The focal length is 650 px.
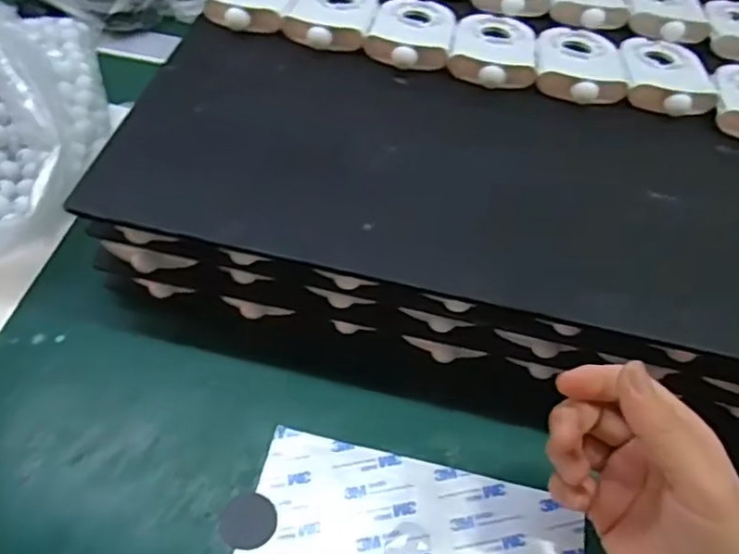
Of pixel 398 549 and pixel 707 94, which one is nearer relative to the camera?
pixel 398 549

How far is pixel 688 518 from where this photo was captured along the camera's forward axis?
25.4 cm

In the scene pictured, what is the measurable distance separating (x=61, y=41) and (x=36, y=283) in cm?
24.5

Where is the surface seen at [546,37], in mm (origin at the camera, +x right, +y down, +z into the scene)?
(130, -176, 476)

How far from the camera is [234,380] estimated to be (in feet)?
1.266

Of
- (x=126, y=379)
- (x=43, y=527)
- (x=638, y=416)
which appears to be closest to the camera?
(x=638, y=416)

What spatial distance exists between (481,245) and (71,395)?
26.5 centimetres

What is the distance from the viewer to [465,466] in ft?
1.178

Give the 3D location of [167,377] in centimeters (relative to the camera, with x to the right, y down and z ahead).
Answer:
(-12.0, 6.0, 38.4)

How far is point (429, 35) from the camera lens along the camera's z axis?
462 mm

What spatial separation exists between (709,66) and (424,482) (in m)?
0.360

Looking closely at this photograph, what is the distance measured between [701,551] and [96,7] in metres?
0.605

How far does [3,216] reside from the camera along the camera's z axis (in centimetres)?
43.2

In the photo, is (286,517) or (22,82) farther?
(22,82)

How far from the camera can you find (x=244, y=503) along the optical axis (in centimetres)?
34.0

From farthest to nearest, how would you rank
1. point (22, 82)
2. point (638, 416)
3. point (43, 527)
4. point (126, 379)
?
point (22, 82)
point (126, 379)
point (43, 527)
point (638, 416)

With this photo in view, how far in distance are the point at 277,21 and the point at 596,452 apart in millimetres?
351

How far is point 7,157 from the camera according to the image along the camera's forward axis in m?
0.473

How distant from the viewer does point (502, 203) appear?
16.94 inches

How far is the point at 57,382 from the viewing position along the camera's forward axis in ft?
1.236

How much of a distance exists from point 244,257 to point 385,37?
0.195m

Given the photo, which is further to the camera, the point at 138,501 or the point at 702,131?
the point at 702,131

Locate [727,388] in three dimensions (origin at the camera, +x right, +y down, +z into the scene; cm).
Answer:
(20.1, 6.3, 36.4)
